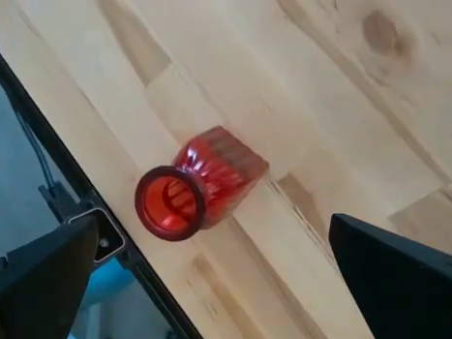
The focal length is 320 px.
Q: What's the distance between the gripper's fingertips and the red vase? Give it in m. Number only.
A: 0.042
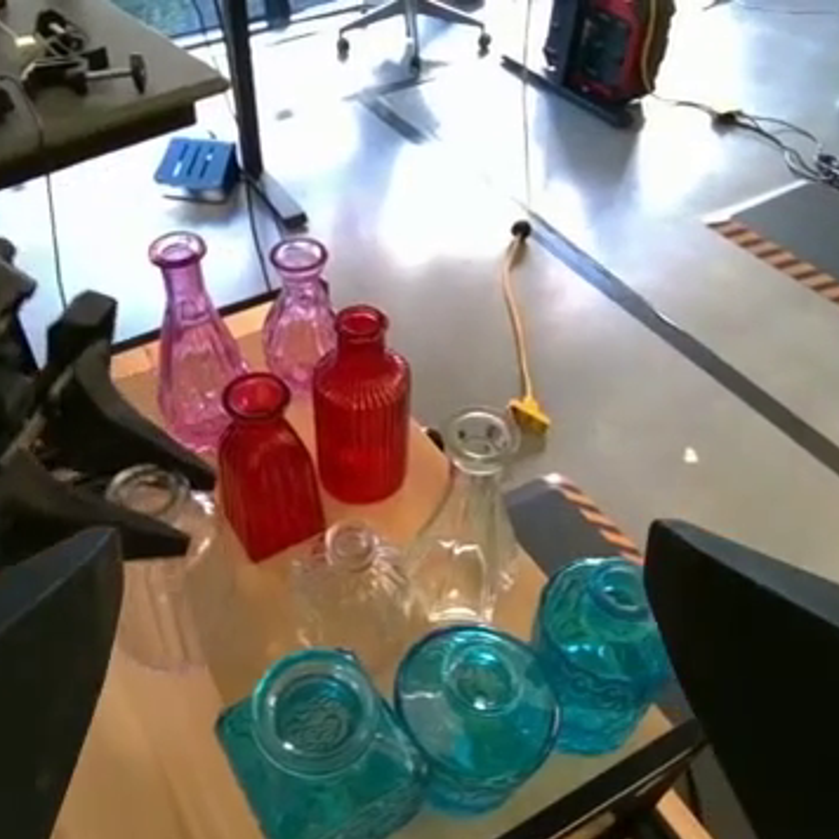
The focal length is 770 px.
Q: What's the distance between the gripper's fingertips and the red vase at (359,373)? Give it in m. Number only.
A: 0.323
